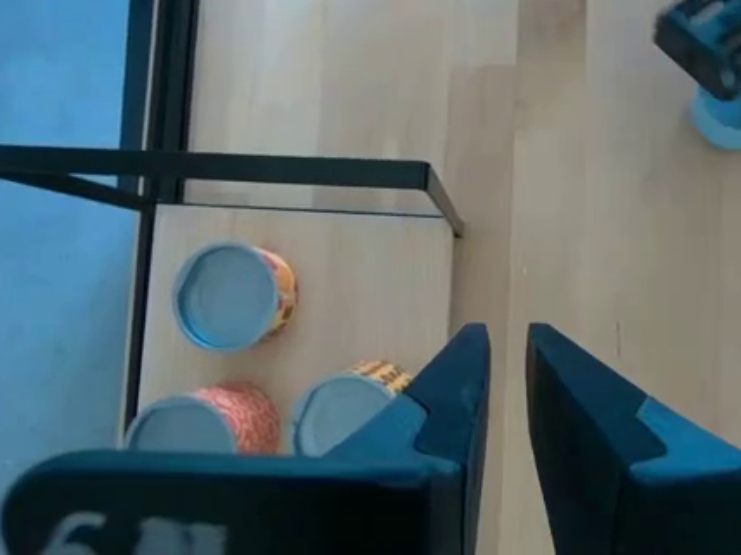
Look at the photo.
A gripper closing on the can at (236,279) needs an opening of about 2.8 inches.
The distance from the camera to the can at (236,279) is 12.7 inches.
